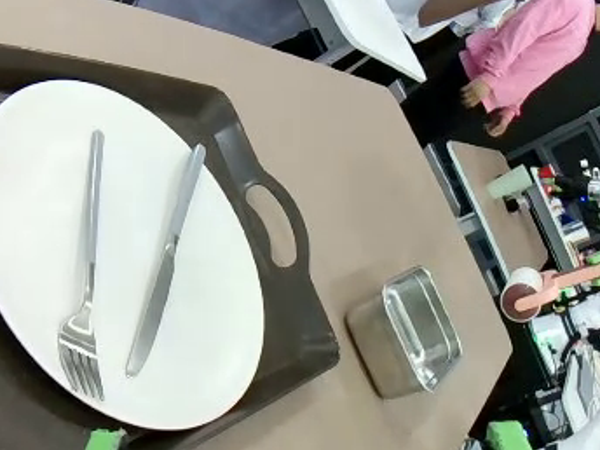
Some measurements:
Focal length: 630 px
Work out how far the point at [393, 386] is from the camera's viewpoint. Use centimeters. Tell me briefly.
The point at [393, 386] sits 63.8 cm from the camera.
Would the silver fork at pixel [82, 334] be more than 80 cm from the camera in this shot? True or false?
false
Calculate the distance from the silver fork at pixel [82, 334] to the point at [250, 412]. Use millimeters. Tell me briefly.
The silver fork at pixel [82, 334] and the point at [250, 412] are 147 mm apart.
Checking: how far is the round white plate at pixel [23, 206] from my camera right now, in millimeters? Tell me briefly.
The distance between the lens and the round white plate at pixel [23, 206] is 364 mm.
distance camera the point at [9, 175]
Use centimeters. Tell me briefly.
The range from the camera to the point at [9, 175] is 36.0 cm.
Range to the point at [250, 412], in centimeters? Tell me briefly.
Seen from the camera, the point at [250, 412] lies at a depth of 44.5 cm.
